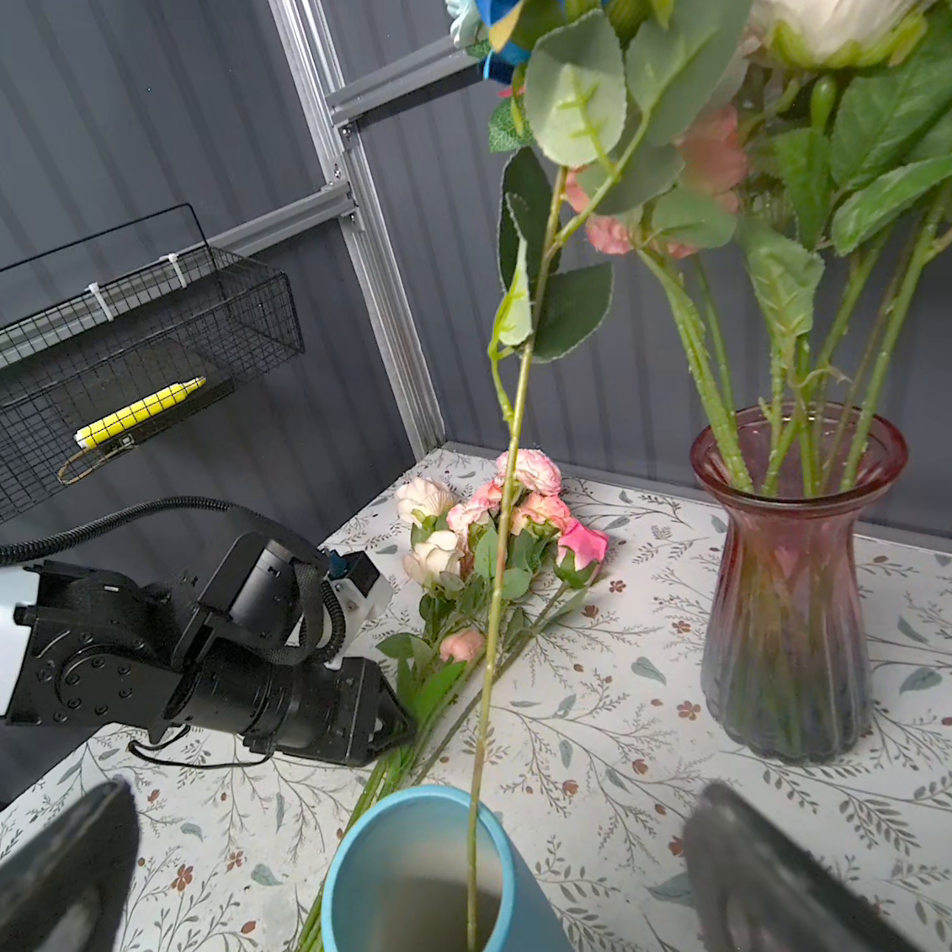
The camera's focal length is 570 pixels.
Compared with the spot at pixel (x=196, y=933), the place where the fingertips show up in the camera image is higher.
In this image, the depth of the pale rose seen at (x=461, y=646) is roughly 0.529 m.
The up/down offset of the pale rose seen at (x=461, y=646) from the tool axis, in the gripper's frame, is 0.266 m down.
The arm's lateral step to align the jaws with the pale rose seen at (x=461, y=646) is 0.038 m to the right.
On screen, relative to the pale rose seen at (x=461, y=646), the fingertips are lower.
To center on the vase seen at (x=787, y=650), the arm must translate right.
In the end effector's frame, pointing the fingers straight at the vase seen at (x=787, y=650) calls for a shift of 0.218 m to the right and 0.138 m down.
